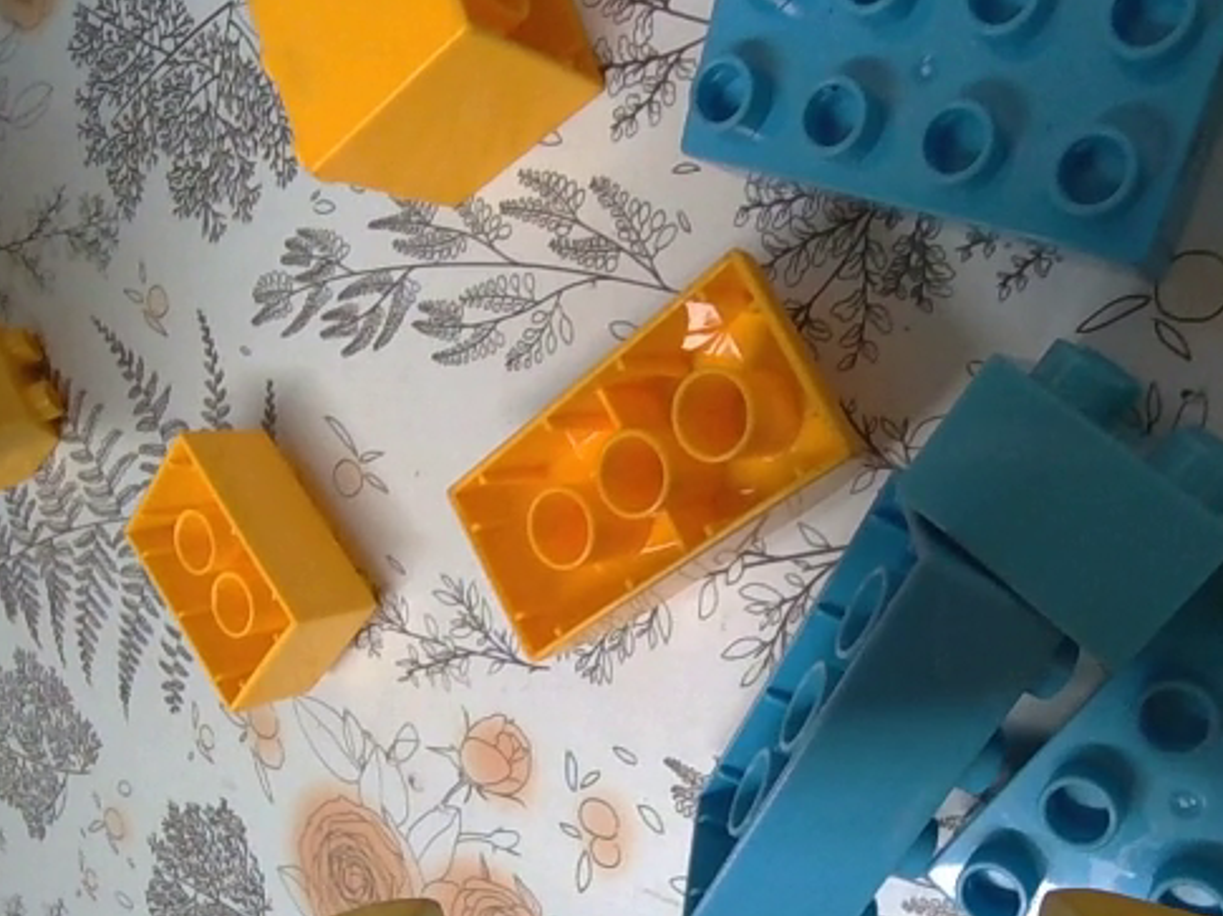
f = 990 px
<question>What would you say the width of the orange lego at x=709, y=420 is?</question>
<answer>~30 mm</answer>
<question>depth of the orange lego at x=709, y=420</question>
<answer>~138 mm</answer>
